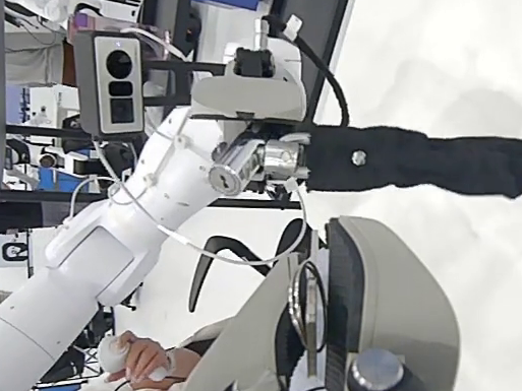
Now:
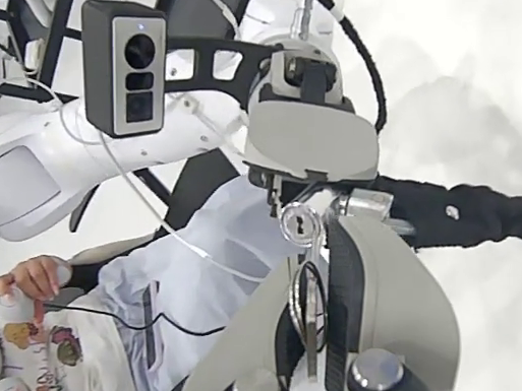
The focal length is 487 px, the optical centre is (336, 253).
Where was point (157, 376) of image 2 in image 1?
out of view
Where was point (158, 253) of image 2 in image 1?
hidden
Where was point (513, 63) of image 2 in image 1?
[518, 112]
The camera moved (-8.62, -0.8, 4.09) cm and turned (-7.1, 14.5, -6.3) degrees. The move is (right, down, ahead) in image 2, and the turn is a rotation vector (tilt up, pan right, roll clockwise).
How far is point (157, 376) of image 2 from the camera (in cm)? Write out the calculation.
Same point in image 1: out of view, so can't triangulate
Depth ≈ 85.8 cm
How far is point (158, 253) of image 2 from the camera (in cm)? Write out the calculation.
Same point in image 1: hidden, so can't triangulate
Depth ≈ 86.4 cm
